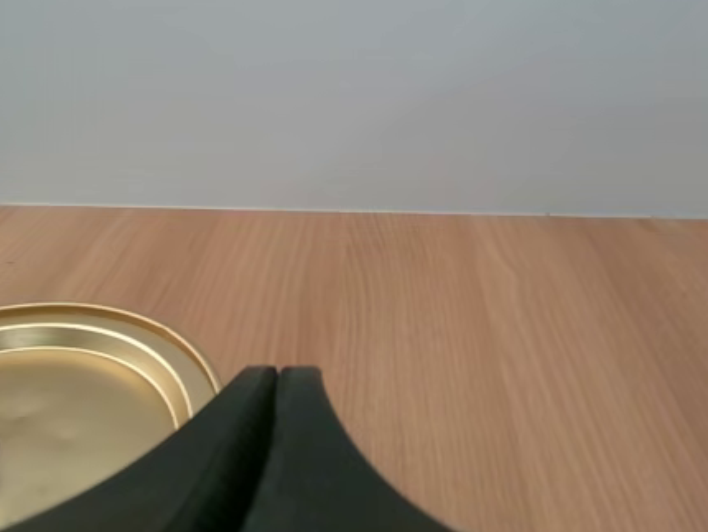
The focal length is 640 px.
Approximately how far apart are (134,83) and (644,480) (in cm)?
40.2

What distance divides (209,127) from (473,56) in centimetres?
19.7

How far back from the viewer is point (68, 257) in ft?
1.47

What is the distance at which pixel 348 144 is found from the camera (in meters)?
0.47

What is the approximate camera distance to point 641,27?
41.9 cm

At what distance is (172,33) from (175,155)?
9.4 centimetres

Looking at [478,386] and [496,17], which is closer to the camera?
[478,386]

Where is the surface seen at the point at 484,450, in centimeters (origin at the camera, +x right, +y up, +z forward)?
(6.0, -8.4, 29.9)

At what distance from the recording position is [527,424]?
313 mm

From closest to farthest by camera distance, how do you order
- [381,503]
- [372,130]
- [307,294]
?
[381,503]
[307,294]
[372,130]

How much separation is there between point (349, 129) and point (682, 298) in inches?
9.83

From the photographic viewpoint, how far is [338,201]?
50.1 cm

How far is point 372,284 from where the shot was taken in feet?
1.37

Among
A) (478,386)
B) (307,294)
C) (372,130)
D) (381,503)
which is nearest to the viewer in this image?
(381,503)

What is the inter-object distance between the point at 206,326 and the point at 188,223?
0.13 meters

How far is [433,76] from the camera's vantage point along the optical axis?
17.44 inches

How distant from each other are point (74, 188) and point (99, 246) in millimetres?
77

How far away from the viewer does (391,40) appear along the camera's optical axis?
430 mm

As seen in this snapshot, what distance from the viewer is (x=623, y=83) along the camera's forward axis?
440 millimetres

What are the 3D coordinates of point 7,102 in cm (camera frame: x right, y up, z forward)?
(-26.0, 12.2, 46.9)

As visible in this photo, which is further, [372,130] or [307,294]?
[372,130]

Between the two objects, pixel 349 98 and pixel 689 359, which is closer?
pixel 689 359

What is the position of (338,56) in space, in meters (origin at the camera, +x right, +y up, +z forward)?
(-0.011, 0.146, 0.438)
